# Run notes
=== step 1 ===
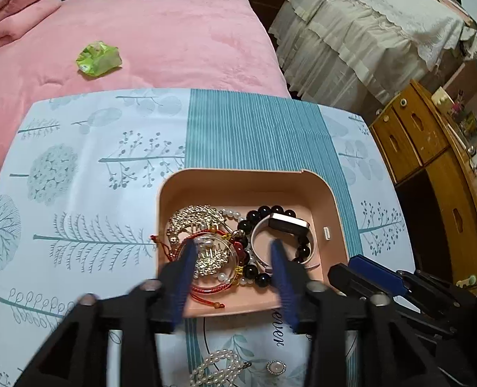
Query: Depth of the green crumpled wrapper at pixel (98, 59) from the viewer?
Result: Around 15.6 inches.
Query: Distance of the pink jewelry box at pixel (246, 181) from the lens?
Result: 8.6 inches from the camera.
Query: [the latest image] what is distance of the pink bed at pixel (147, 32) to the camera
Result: The depth is 23.0 inches.
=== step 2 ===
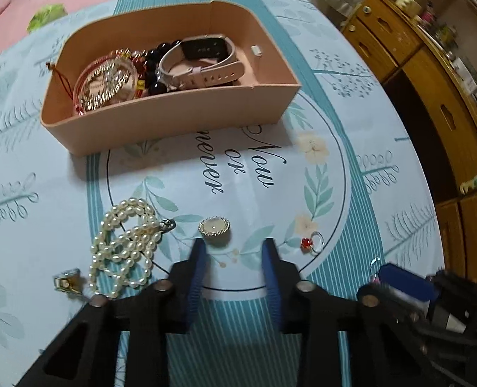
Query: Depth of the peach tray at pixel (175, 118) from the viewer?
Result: Depth: 5.2 inches.
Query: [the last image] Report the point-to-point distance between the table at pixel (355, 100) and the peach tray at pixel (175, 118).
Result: approx 8.1 inches
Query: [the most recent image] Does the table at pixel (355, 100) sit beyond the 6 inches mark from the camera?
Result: yep
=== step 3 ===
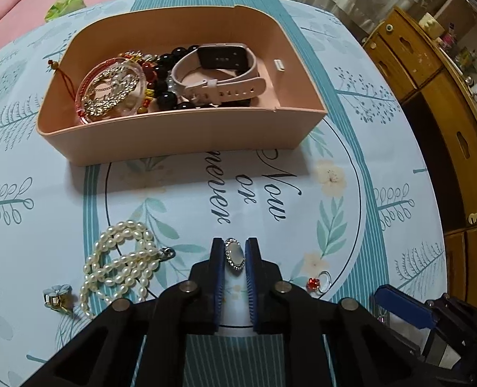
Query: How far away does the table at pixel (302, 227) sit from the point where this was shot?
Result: About 5.7 inches from the camera.
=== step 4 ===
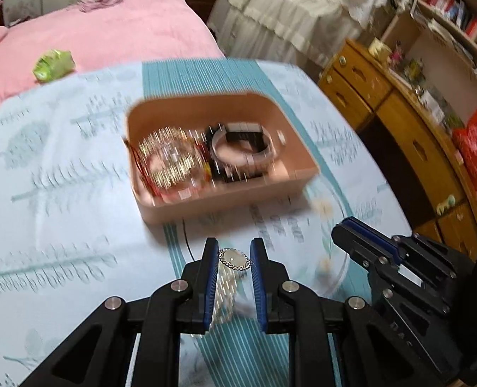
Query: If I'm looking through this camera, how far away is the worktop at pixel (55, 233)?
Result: That's 5.9 inches.
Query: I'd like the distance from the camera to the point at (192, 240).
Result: Estimated at 7.5 inches.
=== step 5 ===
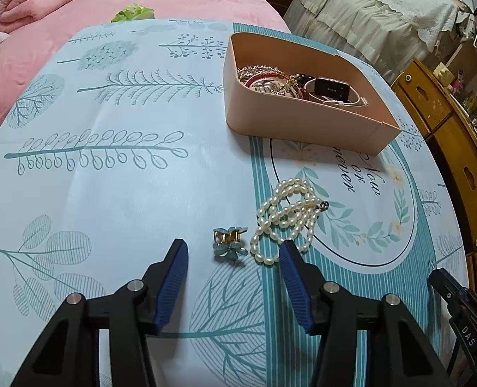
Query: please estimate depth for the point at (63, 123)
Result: Estimated at 5.7 inches.
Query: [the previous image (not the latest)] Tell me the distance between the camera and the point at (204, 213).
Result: 7.9 inches from the camera.
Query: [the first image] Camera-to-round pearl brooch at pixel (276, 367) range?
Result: I'd say 6.6 inches.
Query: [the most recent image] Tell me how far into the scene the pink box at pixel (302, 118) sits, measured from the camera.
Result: 6.4 inches from the camera.
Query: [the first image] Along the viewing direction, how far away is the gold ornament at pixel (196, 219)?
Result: The camera is 8.2 inches from the gold ornament at pixel (196, 219).
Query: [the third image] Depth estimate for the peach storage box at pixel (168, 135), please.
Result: The peach storage box at pixel (168, 135) sits about 4.5 inches away.
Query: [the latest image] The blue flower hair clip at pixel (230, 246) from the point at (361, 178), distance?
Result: They're about 5.8 inches apart.
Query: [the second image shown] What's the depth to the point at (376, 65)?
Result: Roughly 24.4 inches.
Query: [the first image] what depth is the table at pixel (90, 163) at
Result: I'd say 8.5 inches.
